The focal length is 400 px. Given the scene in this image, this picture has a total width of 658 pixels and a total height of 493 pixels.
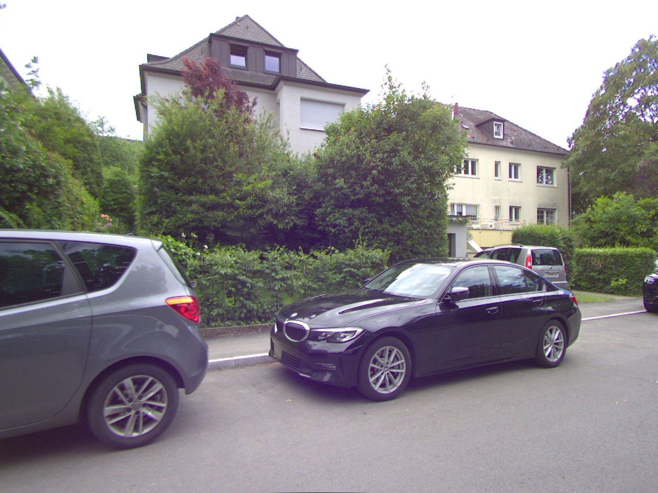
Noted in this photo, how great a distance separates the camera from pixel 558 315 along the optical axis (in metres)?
5.74

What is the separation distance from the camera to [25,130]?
6787 mm

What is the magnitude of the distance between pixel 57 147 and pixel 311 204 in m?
6.90

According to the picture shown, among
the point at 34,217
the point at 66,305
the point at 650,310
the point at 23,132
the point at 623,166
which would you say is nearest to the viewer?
the point at 66,305

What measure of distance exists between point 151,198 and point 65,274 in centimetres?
953

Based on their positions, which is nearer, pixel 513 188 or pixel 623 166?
pixel 623 166

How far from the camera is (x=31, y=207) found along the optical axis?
5.75m

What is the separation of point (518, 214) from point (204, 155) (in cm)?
2394

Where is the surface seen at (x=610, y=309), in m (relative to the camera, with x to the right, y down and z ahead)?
(7.24, 1.55, 10.53)

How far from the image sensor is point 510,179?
28667mm

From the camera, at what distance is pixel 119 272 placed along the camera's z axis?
9.89 ft

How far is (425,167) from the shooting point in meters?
12.3

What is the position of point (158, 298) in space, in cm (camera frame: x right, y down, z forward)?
(-133, 39, 315)

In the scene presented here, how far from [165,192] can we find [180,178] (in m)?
0.55

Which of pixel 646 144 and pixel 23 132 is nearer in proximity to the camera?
pixel 23 132

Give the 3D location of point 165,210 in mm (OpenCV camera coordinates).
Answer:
(-4768, -1018, 11771)

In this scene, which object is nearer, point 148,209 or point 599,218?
point 148,209

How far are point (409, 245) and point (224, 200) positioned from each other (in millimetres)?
5635

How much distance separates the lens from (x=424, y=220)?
40.9 ft

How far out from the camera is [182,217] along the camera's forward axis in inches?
428

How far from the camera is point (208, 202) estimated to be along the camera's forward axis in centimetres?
1109

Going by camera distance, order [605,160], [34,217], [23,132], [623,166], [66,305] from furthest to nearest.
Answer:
[605,160], [623,166], [23,132], [34,217], [66,305]

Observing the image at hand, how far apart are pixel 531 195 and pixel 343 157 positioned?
74.1ft
